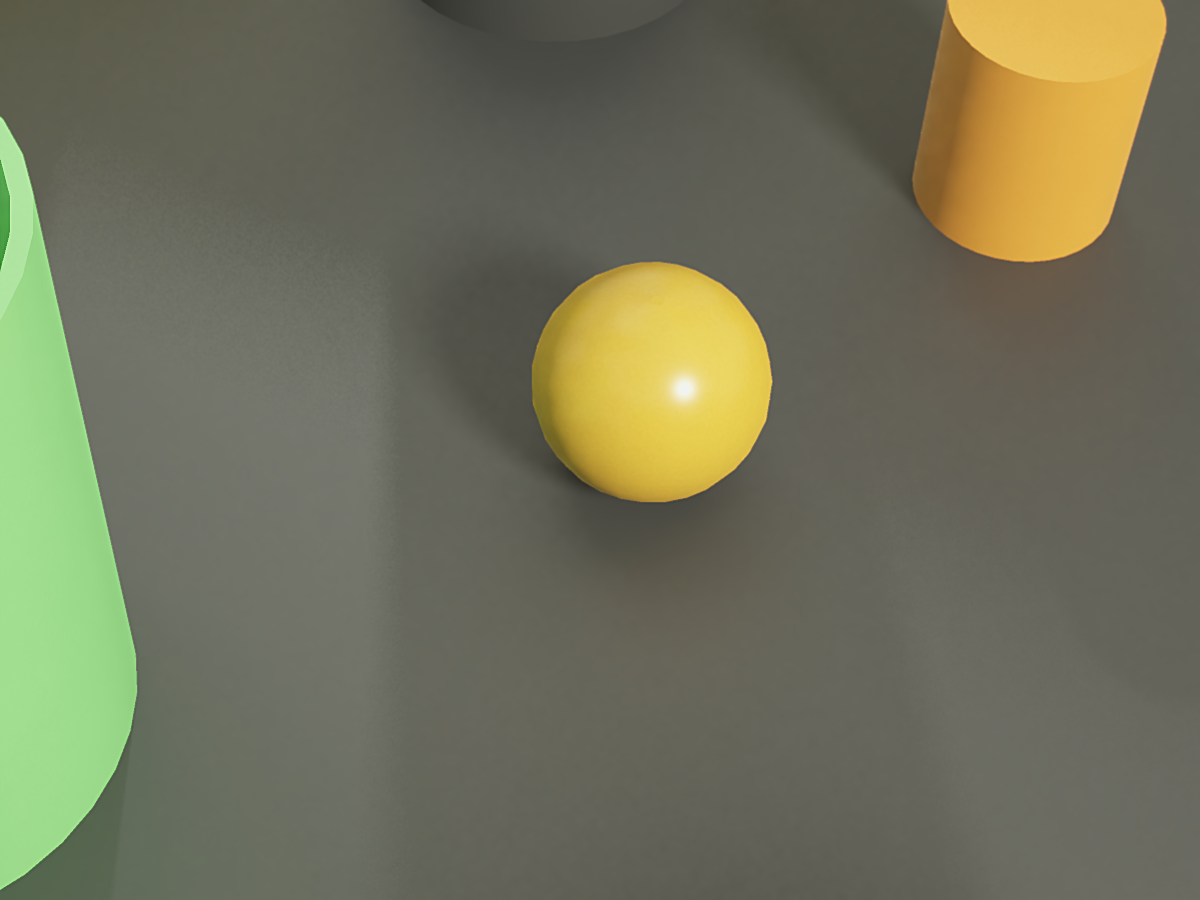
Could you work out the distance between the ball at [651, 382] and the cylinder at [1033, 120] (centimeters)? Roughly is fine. 10 cm
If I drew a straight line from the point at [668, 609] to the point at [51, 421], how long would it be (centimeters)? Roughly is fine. 13 cm
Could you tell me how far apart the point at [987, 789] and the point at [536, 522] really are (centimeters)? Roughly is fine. 9 cm
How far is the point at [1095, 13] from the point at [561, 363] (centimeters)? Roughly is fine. 13 cm
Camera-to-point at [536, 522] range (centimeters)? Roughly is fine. 41 cm
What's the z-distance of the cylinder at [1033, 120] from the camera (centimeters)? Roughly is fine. 43 cm
